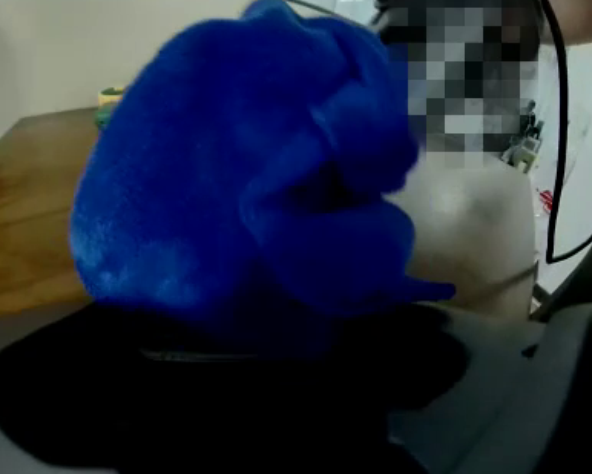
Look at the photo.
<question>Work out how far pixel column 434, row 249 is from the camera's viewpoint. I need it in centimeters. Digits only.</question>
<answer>19.8</answer>
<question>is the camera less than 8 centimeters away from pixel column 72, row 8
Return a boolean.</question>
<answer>False</answer>
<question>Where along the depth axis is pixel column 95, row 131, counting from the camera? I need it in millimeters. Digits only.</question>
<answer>221</answer>
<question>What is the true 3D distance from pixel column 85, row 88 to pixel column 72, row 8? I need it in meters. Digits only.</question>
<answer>0.161</answer>
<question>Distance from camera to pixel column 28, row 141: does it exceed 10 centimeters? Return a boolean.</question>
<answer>True</answer>
